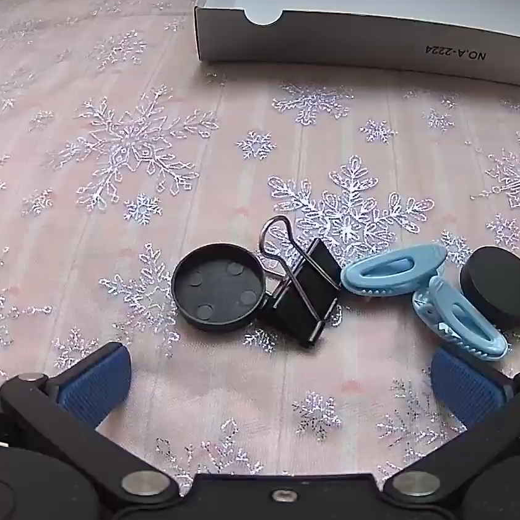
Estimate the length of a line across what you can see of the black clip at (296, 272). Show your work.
Actual size ≈ 3.5 cm
Edge pixels: (266, 321), (318, 238)
Size in pixels = √((318 - 266)² + (321 - 238)²) = 98 px
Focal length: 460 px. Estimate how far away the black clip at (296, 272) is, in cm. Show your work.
Depth = focal length · actual size / size in pixels = 460 · 3.5 / 98 = 16.4 cm
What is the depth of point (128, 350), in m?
0.153
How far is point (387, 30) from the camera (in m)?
0.230
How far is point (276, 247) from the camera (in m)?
0.181
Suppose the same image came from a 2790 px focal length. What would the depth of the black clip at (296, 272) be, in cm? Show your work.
Depth = focal length · actual size / size in pixels = 2790 · 3.5 / 98 = 99.6 cm
